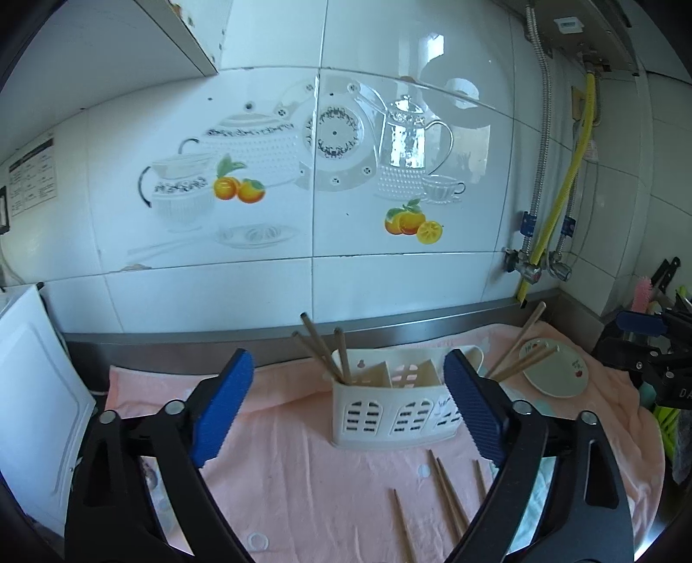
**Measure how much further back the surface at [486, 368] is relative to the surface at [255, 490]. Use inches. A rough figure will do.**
about 9 inches

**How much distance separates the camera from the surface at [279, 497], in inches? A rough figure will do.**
about 9 inches

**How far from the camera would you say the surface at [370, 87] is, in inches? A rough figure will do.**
about 11 inches

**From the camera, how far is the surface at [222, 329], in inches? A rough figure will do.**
about 14 inches

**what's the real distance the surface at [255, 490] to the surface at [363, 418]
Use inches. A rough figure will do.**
about 7 inches

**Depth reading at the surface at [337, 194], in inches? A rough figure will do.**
about 13 inches

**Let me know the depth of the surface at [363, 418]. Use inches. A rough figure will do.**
about 11 inches

